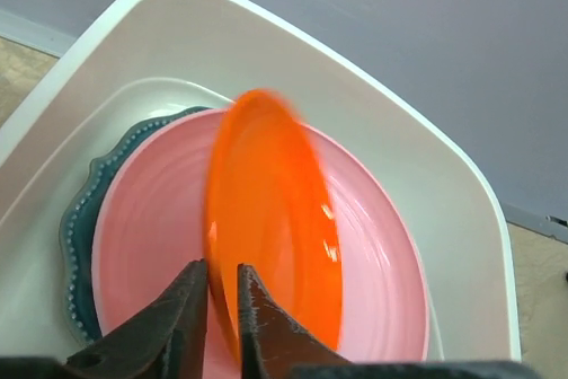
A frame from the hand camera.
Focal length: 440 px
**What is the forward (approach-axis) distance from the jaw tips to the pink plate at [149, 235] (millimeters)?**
55 millimeters.

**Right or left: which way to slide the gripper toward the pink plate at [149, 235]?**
Left.

